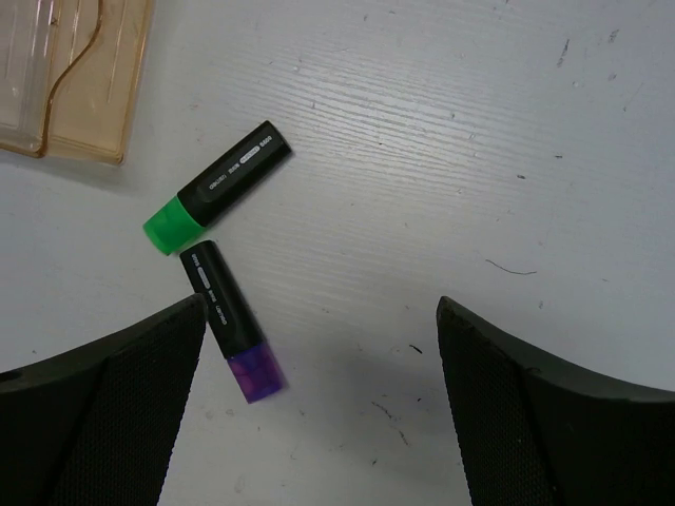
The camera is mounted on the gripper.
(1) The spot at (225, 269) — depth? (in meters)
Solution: It's about 0.260 m away.
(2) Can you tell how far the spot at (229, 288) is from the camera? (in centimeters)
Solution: Roughly 25.7 cm.
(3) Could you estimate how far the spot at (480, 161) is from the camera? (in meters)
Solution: Depth: 0.232 m.
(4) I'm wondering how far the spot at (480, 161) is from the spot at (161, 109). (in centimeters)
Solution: Estimated: 20.1 cm.
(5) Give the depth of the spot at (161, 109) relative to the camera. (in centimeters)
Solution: The camera is 26.4 cm from the spot at (161, 109).
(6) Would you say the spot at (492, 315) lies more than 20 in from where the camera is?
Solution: no
